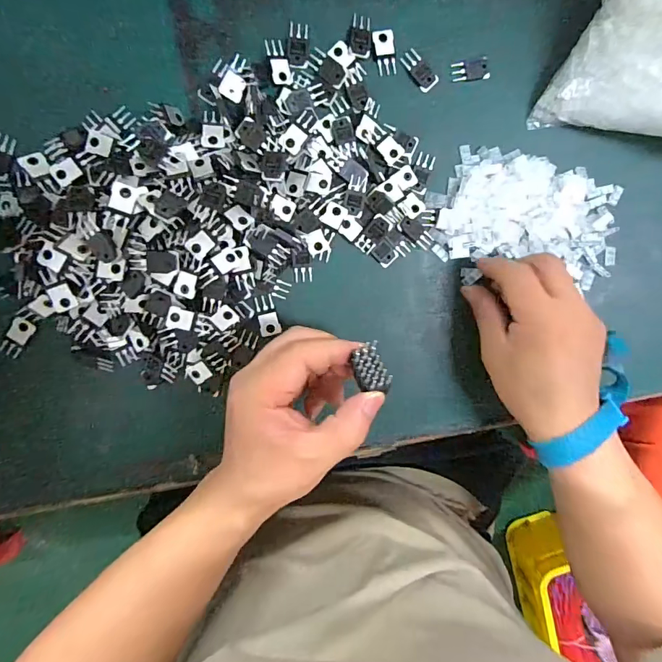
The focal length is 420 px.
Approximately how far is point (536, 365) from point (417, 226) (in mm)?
133

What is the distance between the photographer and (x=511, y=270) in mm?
284

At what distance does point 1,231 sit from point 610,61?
17.59 inches

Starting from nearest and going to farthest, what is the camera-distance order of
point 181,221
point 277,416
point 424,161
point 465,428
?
point 277,416
point 181,221
point 424,161
point 465,428

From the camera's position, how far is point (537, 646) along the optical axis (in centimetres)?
28.6

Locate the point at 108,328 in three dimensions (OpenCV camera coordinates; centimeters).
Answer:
(-15.8, -0.4, 31.4)

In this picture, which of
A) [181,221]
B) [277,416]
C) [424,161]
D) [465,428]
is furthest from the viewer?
[465,428]

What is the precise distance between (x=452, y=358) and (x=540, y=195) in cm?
14.8

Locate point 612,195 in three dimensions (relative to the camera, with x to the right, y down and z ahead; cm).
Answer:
(23.3, -11.2, 32.5)

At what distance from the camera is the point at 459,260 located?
1.081ft

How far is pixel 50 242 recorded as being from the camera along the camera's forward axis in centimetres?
28.6

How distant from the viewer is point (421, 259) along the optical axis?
1.089 feet

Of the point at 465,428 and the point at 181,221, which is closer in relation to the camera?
the point at 181,221

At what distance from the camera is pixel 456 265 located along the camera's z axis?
0.331 metres

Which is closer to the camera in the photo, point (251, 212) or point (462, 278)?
point (251, 212)

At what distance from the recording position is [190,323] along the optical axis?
311mm

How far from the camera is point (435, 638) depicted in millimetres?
291

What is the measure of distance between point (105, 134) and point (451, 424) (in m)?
0.341

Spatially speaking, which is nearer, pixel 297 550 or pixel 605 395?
pixel 605 395

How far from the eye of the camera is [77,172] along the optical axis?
298mm

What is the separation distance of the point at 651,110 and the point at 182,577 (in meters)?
0.451

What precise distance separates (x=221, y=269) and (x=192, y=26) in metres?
0.178

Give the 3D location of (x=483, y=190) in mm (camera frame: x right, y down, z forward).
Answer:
(119, -109, 311)
